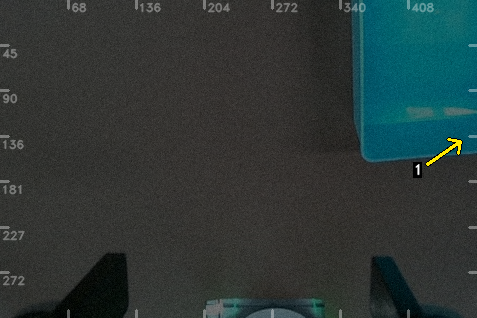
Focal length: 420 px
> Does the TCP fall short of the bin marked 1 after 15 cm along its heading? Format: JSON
{"answer": true}
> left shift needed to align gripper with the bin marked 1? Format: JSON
{"answer": false}
